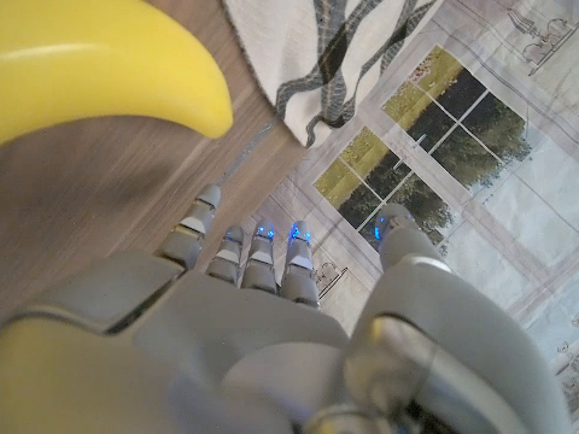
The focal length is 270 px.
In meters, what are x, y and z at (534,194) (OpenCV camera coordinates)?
(0.444, -0.036, 0.487)

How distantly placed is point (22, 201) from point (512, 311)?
67.7cm

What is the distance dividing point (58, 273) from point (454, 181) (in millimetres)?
585

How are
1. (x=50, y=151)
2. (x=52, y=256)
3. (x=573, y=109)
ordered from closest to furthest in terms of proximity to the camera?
(x=50, y=151) → (x=52, y=256) → (x=573, y=109)

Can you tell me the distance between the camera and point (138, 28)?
9.0cm

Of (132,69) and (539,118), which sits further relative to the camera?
(539,118)

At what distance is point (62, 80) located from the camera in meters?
0.08

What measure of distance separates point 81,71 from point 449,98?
59.1 centimetres

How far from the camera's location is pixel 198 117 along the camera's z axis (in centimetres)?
13.6

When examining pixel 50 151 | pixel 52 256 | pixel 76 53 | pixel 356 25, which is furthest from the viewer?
pixel 356 25

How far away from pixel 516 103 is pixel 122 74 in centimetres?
63.6

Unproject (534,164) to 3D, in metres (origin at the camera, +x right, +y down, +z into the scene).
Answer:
(0.442, -0.086, 0.487)

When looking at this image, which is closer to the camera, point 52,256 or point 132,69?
point 132,69

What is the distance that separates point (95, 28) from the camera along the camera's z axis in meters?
0.08

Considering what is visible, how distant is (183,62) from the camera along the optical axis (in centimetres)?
11.0

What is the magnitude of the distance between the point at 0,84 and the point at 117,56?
3.1 cm

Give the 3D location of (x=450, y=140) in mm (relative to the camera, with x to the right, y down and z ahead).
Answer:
(304, -133, 512)

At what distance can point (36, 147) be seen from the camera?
11.9 centimetres

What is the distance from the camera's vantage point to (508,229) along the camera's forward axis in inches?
19.49

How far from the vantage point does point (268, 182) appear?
46.7 centimetres

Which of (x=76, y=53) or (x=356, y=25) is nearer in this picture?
(x=76, y=53)

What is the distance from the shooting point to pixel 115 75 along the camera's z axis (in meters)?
0.09

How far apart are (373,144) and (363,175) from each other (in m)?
0.06
